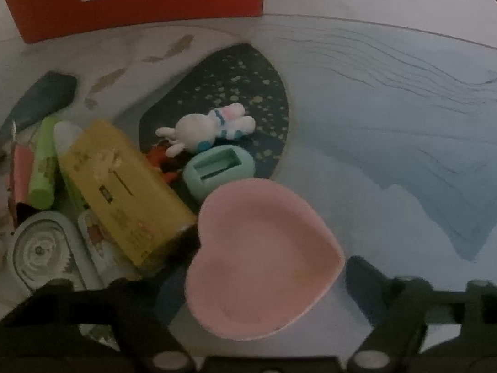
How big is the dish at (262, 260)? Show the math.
Physical size ≈ 6.5 cm
Edges: (202, 203), (300, 317)
Size in the image = sqrt((300 - 202)^2 + (317 - 203)^2) = 150 px
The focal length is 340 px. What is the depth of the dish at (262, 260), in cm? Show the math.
Distance from the camera = focal length * physical size / size in the image = 340 * 6.5 / 150 = 14.7 cm
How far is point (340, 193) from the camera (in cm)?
18.5
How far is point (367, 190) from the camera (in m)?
0.186
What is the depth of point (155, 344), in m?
0.066
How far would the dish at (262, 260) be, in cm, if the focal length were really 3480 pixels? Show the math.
Distance from the camera = focal length * physical size / size in the image = 3480 * 6.5 / 150 = 150.8 cm
